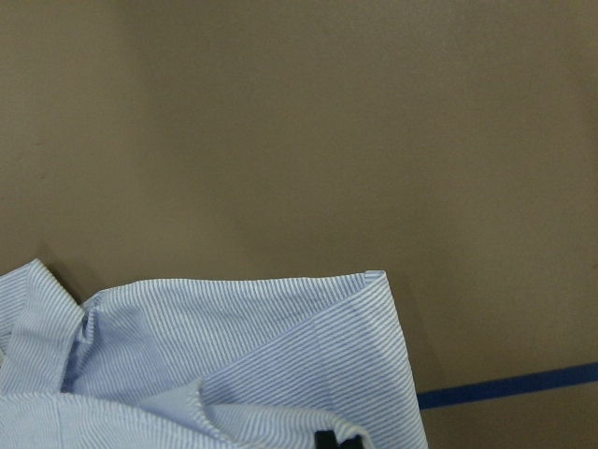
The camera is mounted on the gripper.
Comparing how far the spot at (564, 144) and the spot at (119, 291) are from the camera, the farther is the spot at (119, 291).
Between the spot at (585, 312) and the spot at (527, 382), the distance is 5 cm.
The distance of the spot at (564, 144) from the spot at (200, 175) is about 19 cm.
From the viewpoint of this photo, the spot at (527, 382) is 22 cm away.
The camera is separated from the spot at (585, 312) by 21 cm.
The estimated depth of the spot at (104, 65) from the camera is 25 cm.
